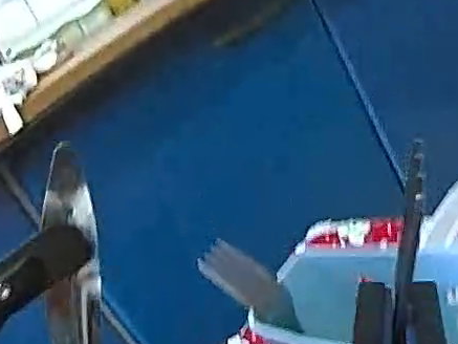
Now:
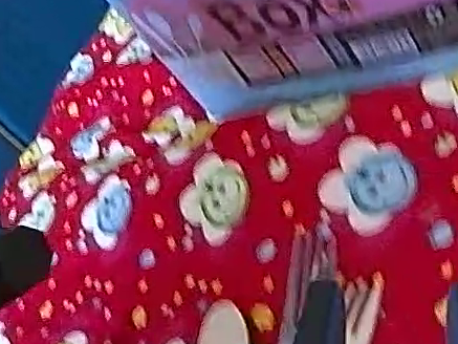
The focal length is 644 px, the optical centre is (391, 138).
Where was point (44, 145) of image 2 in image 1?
out of view
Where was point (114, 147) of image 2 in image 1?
out of view
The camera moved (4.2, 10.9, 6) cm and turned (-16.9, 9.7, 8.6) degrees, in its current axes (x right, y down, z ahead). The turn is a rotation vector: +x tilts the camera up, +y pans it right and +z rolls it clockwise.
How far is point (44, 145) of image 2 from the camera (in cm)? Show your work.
Match in image 1: out of view, so can't triangulate
Estimated depth ≈ 41.9 cm
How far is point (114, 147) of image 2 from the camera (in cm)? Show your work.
Match in image 1: out of view, so can't triangulate
Estimated depth ≈ 37.1 cm
